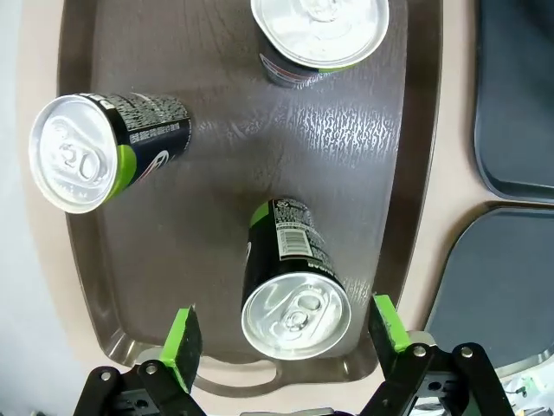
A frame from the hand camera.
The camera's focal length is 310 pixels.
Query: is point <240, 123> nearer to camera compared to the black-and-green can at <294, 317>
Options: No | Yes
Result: No
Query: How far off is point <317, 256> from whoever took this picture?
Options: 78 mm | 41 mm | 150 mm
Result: 150 mm
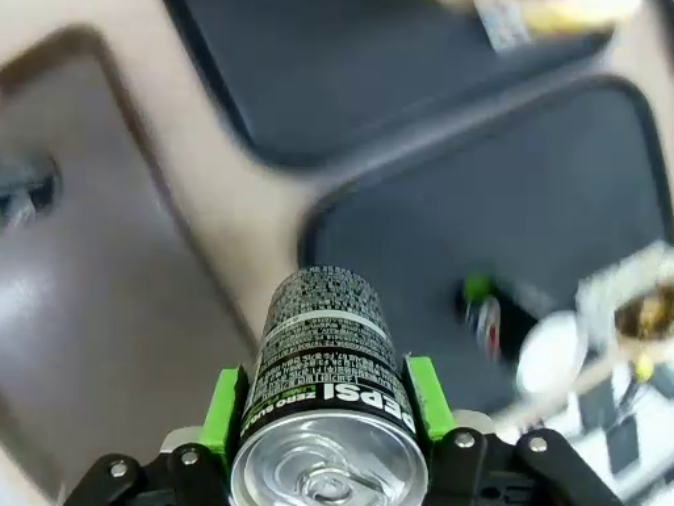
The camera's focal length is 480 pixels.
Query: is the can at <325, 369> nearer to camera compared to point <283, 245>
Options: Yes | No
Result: Yes
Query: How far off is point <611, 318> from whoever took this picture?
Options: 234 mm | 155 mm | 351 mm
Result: 351 mm
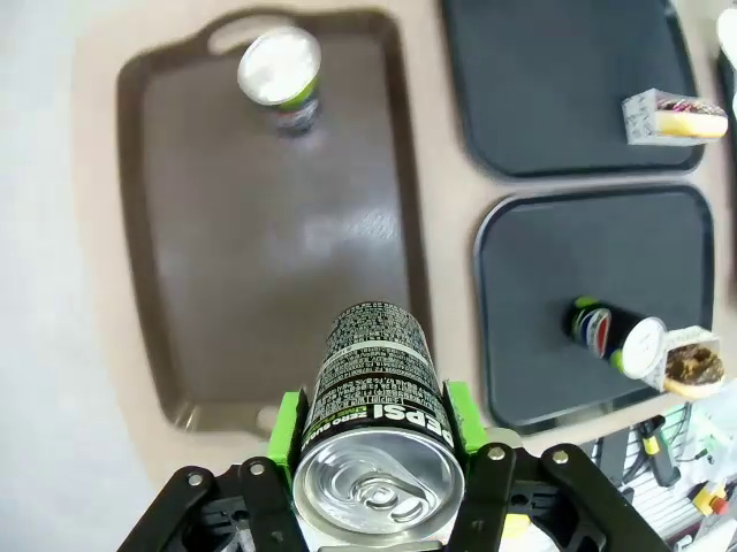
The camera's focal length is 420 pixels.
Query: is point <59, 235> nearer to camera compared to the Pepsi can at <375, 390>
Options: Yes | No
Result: No
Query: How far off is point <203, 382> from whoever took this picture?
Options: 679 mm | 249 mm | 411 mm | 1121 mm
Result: 411 mm
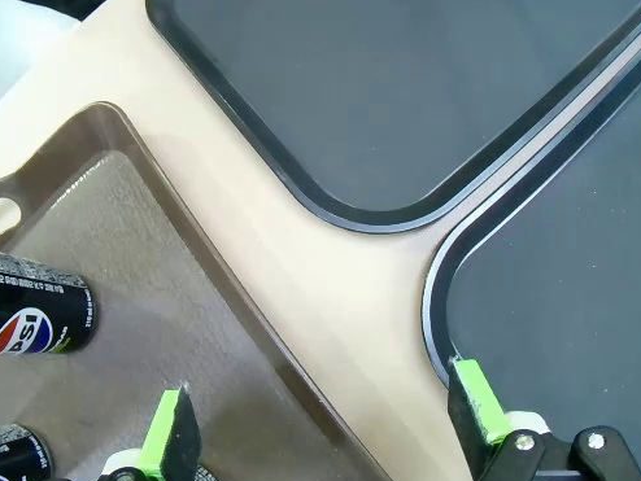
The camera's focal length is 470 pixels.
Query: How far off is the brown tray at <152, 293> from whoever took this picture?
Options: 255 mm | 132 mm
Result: 255 mm
